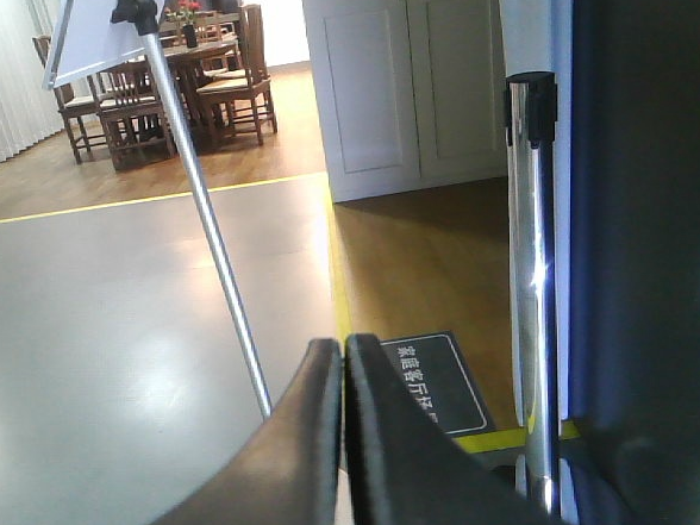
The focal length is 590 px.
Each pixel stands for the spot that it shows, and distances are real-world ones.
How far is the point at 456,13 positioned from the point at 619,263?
1965mm

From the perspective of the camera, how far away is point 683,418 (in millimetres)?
900

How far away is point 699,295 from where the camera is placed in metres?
0.817

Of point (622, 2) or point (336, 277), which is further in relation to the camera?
point (336, 277)

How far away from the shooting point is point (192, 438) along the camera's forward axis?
5.050 ft

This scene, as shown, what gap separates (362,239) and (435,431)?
2394mm

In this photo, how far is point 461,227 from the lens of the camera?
2429mm

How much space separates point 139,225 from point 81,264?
16.24 inches

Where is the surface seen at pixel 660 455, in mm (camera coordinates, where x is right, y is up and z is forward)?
(504, -313, 990)

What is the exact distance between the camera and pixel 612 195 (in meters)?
1.025

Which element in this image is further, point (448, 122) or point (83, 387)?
point (448, 122)

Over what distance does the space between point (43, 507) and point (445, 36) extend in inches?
93.06

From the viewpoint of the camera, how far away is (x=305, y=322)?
1966mm

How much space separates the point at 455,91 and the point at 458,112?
4.18 inches

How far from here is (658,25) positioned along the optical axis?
2.700 feet

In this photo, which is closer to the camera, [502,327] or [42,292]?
[502,327]

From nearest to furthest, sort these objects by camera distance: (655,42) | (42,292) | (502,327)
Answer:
1. (655,42)
2. (502,327)
3. (42,292)

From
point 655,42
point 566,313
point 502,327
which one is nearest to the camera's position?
point 655,42

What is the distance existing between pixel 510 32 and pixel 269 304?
1326 mm

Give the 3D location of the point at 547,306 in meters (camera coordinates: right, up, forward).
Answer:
(0.331, -0.073, 1.000)

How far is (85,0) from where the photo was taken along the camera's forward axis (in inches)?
29.24

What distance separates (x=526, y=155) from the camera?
0.909 m

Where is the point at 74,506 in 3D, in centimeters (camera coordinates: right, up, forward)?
(-63.7, -56.3, 139.5)
